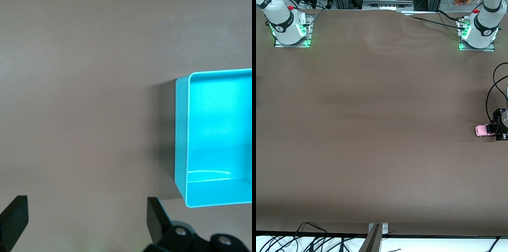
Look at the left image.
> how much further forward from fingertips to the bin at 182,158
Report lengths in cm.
32.3
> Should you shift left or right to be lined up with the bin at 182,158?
right
